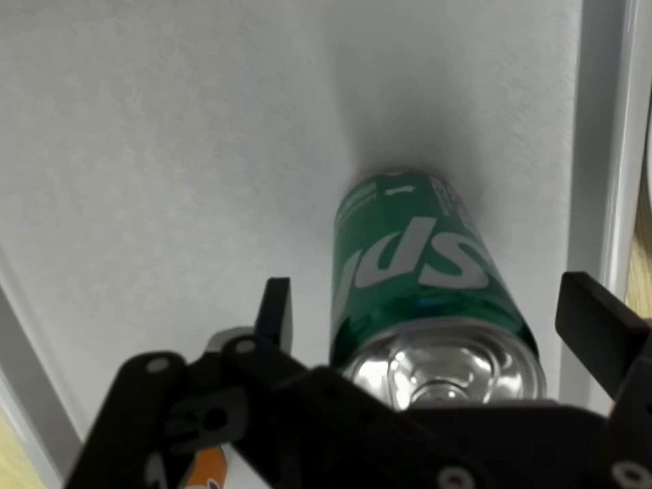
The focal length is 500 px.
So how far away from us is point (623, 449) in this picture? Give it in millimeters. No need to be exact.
73

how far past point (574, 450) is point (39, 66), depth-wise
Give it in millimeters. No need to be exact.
112

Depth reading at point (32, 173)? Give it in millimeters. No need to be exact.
214

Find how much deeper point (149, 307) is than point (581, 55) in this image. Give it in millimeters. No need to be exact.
59

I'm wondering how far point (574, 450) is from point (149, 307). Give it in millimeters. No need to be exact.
205

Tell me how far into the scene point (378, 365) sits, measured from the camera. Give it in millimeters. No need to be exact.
123

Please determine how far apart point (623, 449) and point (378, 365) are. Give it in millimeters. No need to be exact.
59

